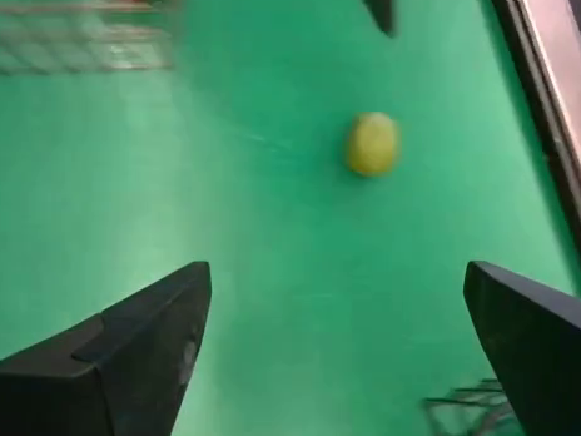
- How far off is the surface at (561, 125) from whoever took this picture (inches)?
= 14.5
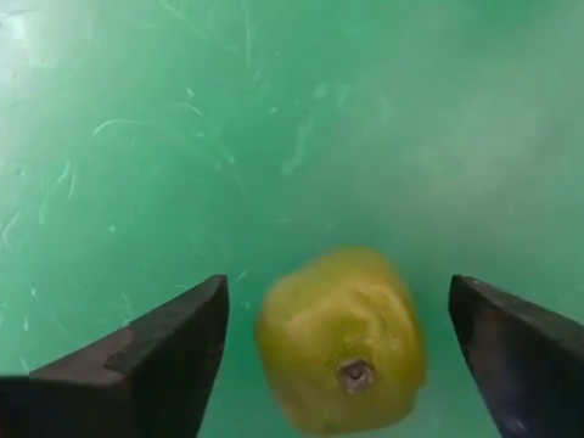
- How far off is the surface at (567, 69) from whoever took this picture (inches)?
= 5.1
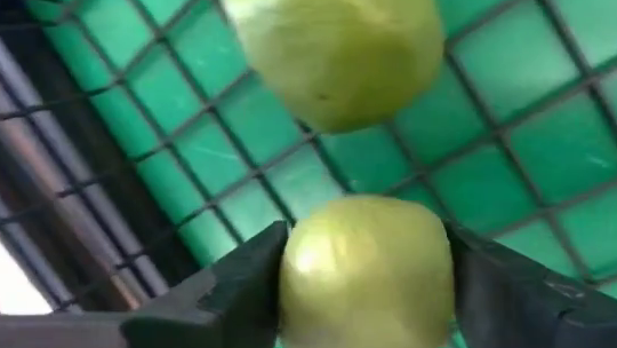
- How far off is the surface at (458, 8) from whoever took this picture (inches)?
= 3.9
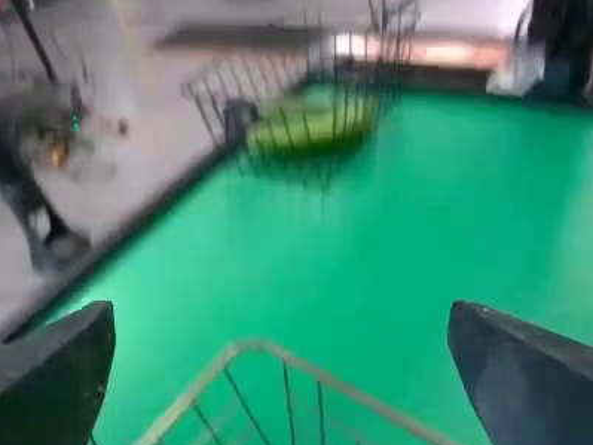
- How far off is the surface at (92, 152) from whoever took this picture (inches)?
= 105.6
